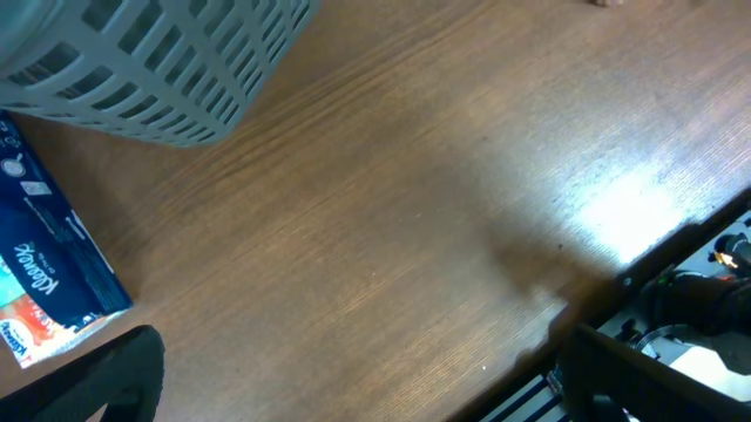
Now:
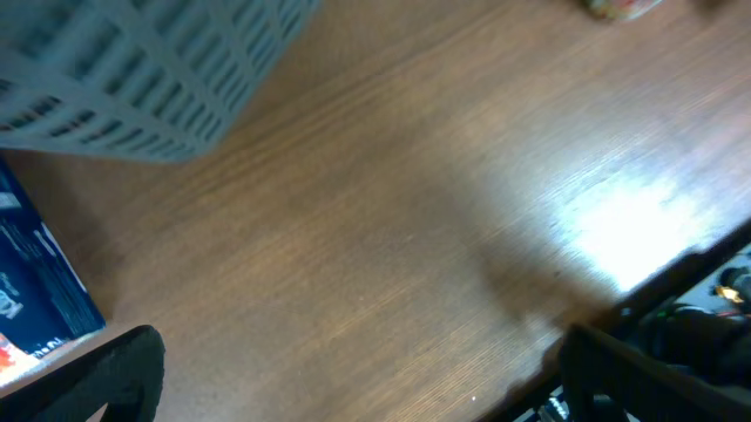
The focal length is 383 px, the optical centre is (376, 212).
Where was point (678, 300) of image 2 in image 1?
[678, 267]
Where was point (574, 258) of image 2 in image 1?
[576, 231]
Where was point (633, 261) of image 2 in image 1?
[632, 233]
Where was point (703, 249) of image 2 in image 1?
[701, 219]
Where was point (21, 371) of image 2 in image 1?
[58, 344]
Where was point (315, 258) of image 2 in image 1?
[328, 237]
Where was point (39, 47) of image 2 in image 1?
[102, 19]
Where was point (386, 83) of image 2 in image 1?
[391, 70]
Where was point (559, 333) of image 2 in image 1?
[564, 304]
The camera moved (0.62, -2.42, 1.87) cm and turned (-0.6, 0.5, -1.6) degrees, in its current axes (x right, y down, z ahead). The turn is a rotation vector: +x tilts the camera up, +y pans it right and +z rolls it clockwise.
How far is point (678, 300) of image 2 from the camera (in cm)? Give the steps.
Same point in image 1: (678, 267)
Lens distortion: small
Corrected for the turn = (678, 267) rotated by (0.6, -0.5, 1.6) degrees = (671, 271)
Shift in y = 271 - 300 = -29 px
Pixels from centre = 271 - 212 = 59 px
Depth = (focal length × move down - pixels from centre × move ahead) / shift = (383 × (-2.42) - 59 × 1.87) / (-29) = (-926.86 - 110.33) / (-29) = -1037.19 / (-29) = 35.8 cm
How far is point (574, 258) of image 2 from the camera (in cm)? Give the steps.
Same point in image 1: (576, 231)
Lens distortion: small
Corrected for the turn = (576, 231) rotated by (0.6, -0.5, 1.6) degrees = (571, 232)
Shift in y = 232 - 258 = -26 px
Pixels from centre = 232 - 212 = 20 px
Depth = (focal length × move down - pixels from centre × move ahead) / shift = (383 × (-2.42) - 20 × 1.87) / (-26) = (-926.86 - 37.4) / (-26) = -964.26 / (-26) = 37.1 cm
